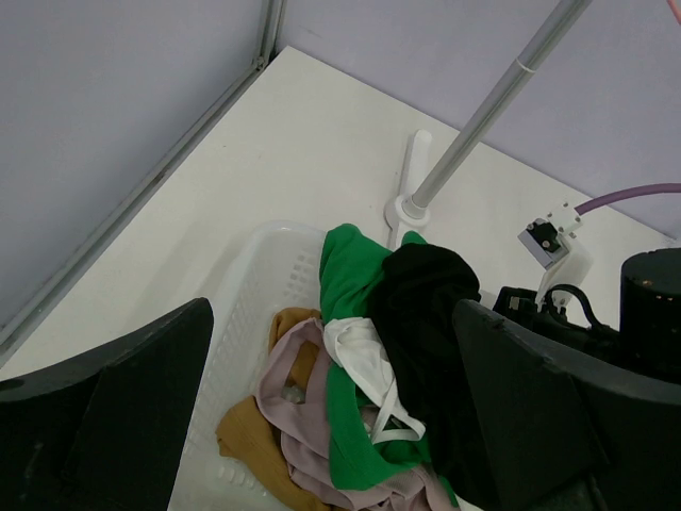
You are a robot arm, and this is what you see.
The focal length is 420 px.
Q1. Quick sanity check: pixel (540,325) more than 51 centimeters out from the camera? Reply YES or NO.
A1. NO

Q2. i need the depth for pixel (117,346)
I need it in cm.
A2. 9.9

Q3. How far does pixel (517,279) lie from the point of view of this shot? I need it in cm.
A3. 60.5

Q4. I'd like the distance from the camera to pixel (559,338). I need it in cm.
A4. 28.8

